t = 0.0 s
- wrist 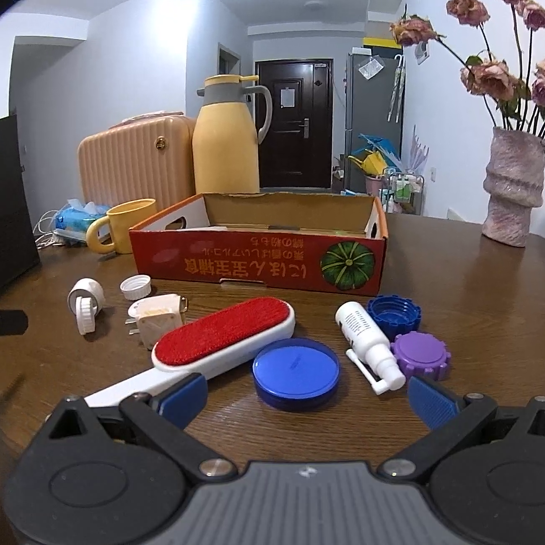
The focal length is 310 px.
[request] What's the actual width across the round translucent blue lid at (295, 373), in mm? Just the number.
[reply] 64
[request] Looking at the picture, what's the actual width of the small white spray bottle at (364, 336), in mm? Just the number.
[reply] 35
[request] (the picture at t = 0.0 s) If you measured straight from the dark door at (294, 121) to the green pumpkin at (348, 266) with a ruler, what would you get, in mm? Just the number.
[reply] 4588
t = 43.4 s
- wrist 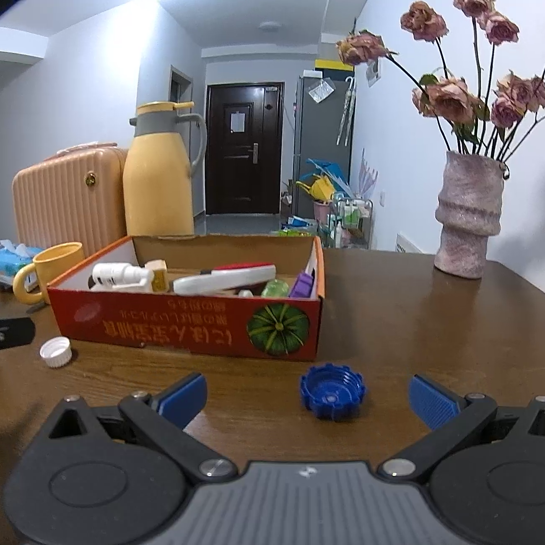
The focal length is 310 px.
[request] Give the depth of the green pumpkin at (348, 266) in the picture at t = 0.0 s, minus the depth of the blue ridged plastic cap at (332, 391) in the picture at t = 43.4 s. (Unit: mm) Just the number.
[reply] 81
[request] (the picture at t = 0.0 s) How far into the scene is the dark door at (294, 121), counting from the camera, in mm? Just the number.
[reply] 4073
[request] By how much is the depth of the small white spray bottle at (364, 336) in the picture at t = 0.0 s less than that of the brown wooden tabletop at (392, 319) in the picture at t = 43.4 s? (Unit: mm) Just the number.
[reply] 149
